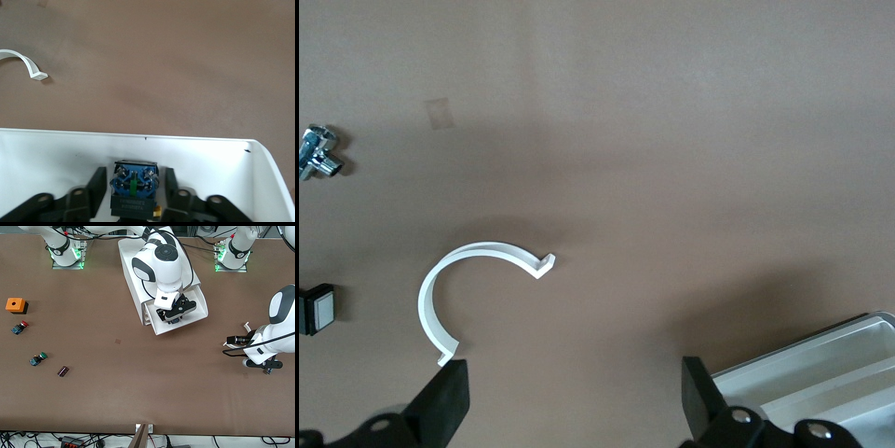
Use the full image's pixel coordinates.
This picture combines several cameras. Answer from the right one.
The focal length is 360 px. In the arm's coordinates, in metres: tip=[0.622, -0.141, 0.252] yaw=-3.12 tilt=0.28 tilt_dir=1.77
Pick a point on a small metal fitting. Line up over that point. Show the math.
Small metal fitting: at (318, 153)
Where the gripper would land: (577, 202)
Error right in the picture ≈ -0.256 m
Error up in the picture ≈ 0.067 m
Picture right, in the arm's axes = (cos(yaw), sin(yaw)) = (cos(-3.12), sin(-3.12)) = (-1.000, -0.022)
Picture up, in the arm's axes = (-sin(yaw), cos(yaw)) = (0.022, -1.000)
Move = error right × picture right + error up × picture up = -0.256 × (-1.000, -0.022) + 0.067 × (0.022, -1.000) = (0.257, -0.061) m
New position = tip + move = (0.622, -0.141) + (0.257, -0.061) = (0.879, -0.202) m
Distance to move = √(0.257² + (-0.061)²) = 0.264 m
Lined up already (within 0.02 m)? 0.264 ≥ 0.02, so no
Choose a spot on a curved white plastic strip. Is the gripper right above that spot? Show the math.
Curved white plastic strip: at (438, 267)
Where the gripper would land: (577, 202)
Error right in the picture ≈ -0.157 m
Error up in the picture ≈ -0.062 m
Picture right, in the arm's axes = (cos(yaw), sin(yaw)) = (cos(-3.12), sin(-3.12)) = (-1.000, -0.022)
Picture up, in the arm's axes = (-sin(yaw), cos(yaw)) = (0.022, -1.000)
Move = error right × picture right + error up × picture up = -0.157 × (-1.000, -0.022) + (-0.062) × (0.022, -1.000) = (0.156, 0.065) m
New position = tip + move = (0.622, -0.141) + (0.156, 0.065) = (0.778, -0.076) m
Distance to move = √(0.156² + 0.065²) = 0.169 m
Lined up (within 0.02 m)? 0.169 ≥ 0.02, so no
